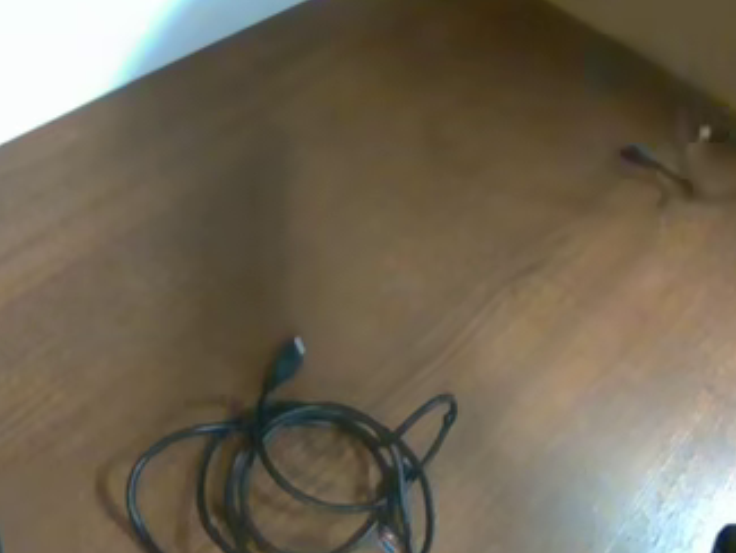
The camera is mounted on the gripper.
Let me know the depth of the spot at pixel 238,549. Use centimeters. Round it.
approximately 48 cm
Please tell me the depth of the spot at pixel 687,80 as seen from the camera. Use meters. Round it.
approximately 0.95 m
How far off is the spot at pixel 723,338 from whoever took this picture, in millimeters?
approximately 676 mm
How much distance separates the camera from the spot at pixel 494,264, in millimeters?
approximately 684 mm
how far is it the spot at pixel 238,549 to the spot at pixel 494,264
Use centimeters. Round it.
approximately 35 cm
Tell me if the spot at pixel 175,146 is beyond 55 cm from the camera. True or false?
true
